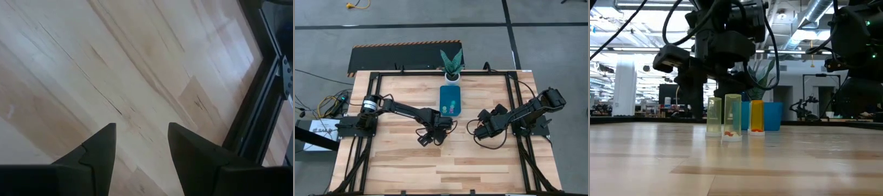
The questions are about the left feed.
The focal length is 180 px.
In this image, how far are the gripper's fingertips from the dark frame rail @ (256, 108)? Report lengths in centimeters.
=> 25.5
